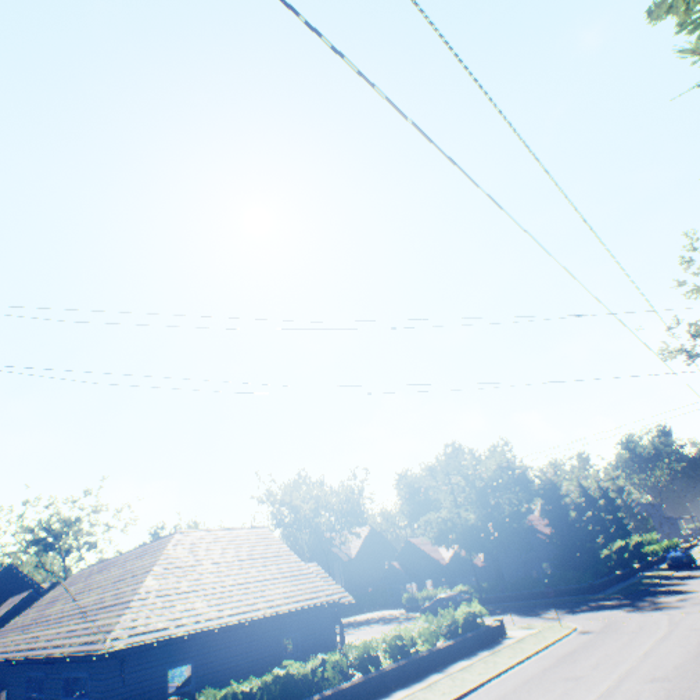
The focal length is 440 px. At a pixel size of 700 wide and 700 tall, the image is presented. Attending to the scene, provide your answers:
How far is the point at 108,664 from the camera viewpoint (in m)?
13.7

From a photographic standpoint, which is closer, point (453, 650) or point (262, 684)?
point (262, 684)

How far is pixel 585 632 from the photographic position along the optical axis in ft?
73.4

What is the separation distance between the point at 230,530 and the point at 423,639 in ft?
37.0

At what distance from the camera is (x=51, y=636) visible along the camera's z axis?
61.5ft

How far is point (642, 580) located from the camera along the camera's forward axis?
39022 millimetres

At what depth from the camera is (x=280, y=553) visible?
2338 cm

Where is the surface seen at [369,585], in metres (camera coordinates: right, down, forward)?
(2.68, 35.17, 65.06)

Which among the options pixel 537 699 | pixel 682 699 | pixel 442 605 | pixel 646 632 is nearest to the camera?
pixel 682 699

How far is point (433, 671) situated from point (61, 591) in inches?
935

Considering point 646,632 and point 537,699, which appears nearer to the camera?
point 537,699

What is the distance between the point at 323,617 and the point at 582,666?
416 inches

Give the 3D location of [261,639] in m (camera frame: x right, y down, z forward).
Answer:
(-3.68, 11.90, 17.66)

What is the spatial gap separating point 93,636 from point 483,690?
14.1 meters

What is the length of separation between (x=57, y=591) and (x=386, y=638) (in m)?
23.2

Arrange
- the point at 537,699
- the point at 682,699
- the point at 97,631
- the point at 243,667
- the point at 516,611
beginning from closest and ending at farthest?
the point at 682,699
the point at 537,699
the point at 97,631
the point at 243,667
the point at 516,611

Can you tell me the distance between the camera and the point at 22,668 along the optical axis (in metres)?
19.1

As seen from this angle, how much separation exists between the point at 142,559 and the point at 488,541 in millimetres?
33090

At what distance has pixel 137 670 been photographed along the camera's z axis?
14201 mm

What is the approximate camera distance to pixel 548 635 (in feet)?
74.2

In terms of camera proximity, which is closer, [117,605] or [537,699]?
[537,699]

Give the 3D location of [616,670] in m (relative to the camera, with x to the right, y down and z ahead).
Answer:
(9.17, 11.15, 15.50)

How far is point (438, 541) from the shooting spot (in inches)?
1766
